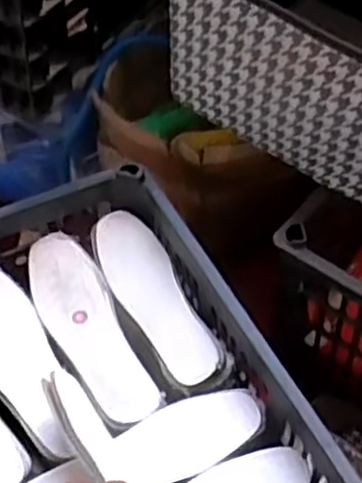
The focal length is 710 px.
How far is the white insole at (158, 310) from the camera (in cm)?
73.2
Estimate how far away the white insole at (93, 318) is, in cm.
70.8
